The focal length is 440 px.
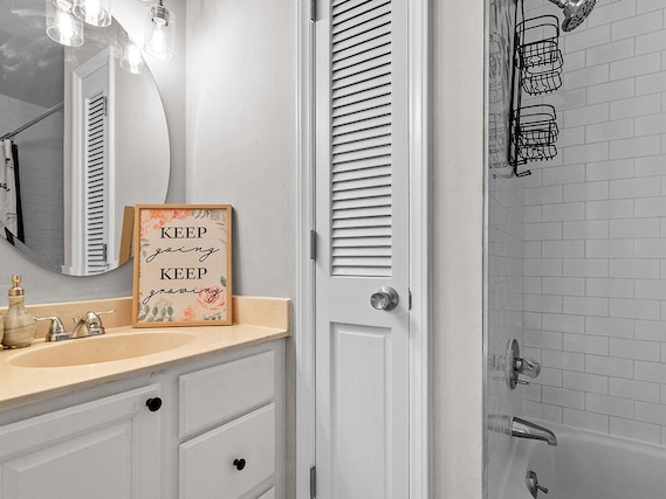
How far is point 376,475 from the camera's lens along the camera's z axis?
1.28 meters

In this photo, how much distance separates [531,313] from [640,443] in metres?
0.61

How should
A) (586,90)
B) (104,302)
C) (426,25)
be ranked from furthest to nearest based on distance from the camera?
(586,90) → (104,302) → (426,25)

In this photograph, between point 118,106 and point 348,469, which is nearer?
point 348,469

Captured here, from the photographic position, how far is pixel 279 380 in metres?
1.45

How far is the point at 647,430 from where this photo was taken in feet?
5.53

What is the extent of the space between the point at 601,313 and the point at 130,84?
2.07m

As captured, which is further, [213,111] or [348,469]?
[213,111]

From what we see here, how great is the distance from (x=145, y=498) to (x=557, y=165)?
6.11 ft

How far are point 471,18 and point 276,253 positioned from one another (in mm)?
922

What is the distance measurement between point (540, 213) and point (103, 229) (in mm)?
1706

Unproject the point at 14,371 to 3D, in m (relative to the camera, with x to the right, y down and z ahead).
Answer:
(-0.71, 0.27, 0.98)

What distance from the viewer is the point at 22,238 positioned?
4.41ft

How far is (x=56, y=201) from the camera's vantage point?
1.43m

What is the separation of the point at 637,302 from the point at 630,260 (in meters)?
0.17

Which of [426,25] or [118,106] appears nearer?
[426,25]

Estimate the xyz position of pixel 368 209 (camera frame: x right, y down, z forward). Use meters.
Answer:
(0.11, -0.12, 1.32)

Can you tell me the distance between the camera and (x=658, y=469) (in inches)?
63.9

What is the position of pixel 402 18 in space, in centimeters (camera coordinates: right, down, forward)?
(20, -66, 125)

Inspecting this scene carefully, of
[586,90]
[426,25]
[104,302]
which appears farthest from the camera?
[586,90]

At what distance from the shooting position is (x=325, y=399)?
1399mm

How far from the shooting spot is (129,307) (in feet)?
5.25

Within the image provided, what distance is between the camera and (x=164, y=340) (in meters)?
1.45
